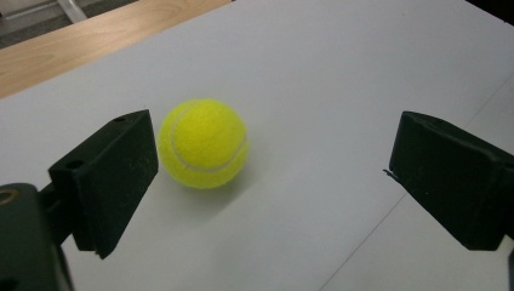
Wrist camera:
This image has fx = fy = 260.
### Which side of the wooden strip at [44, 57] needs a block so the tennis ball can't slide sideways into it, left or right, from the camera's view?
right

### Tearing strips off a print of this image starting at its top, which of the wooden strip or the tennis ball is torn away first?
the wooden strip

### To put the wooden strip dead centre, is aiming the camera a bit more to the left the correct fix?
yes

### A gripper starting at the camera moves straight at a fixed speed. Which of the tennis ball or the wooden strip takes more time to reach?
the wooden strip

